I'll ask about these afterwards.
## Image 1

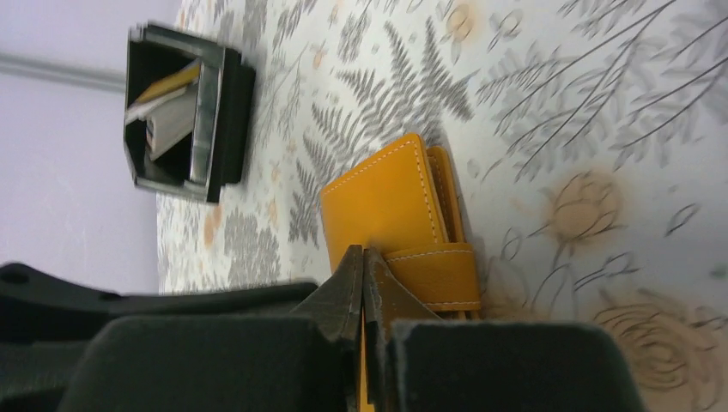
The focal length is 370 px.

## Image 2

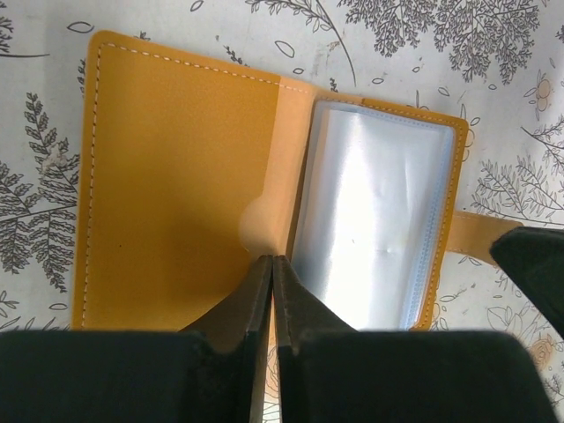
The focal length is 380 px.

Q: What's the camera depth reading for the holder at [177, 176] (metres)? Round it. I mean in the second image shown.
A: Around 0.12 metres
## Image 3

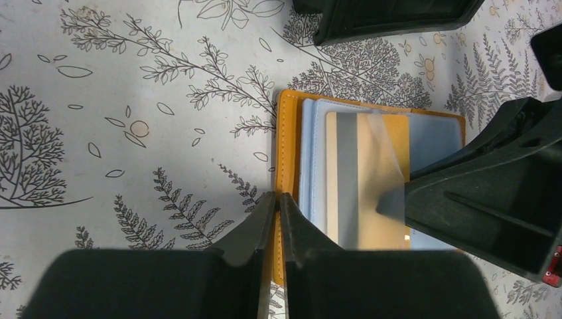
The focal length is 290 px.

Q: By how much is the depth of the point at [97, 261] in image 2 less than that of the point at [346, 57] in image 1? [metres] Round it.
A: 0.08 metres
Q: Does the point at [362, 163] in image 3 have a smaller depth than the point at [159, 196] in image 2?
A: No
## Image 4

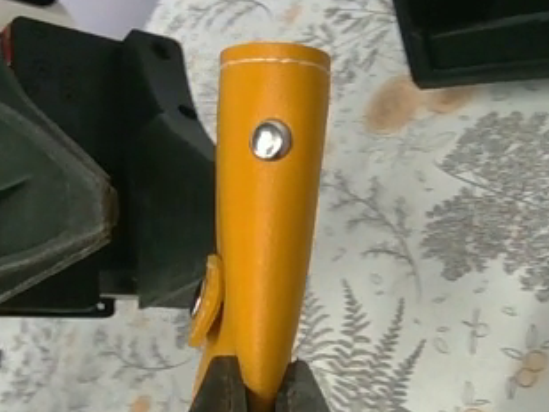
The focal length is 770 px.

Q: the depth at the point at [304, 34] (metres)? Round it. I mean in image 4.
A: Around 0.55 metres
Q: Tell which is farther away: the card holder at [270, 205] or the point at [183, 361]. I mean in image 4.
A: The point at [183, 361]
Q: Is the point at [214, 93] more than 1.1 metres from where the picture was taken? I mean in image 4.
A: No
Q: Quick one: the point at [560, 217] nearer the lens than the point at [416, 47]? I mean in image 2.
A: No
